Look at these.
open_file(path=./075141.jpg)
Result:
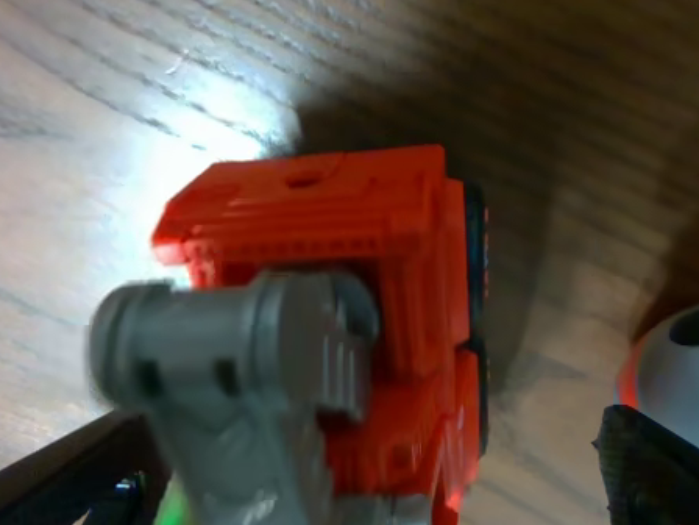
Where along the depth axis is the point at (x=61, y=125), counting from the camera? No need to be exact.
about 14 cm

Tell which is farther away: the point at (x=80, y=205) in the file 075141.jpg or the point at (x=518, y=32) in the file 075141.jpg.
the point at (x=80, y=205) in the file 075141.jpg

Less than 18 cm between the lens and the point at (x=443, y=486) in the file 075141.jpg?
yes

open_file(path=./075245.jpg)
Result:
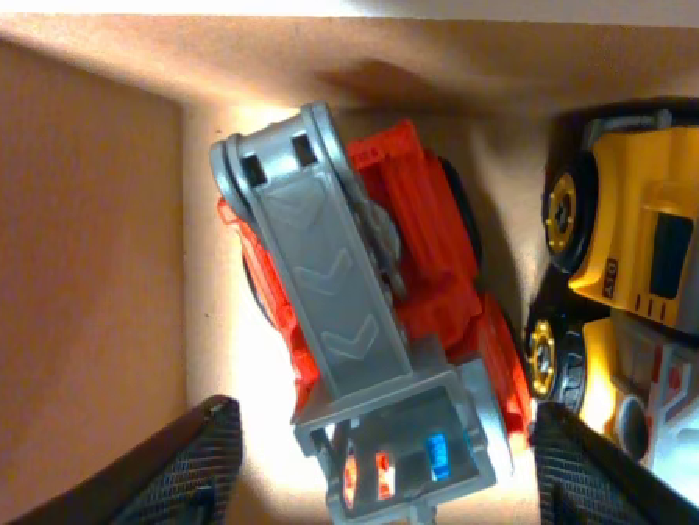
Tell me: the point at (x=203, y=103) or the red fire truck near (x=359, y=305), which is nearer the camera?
the red fire truck near (x=359, y=305)

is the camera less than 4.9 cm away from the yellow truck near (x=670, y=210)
no

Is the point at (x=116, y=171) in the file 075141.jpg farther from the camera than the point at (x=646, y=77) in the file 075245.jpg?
yes

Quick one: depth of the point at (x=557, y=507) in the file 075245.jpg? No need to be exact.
about 8 cm

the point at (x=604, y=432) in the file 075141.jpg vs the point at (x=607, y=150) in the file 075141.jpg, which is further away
the point at (x=607, y=150) in the file 075141.jpg

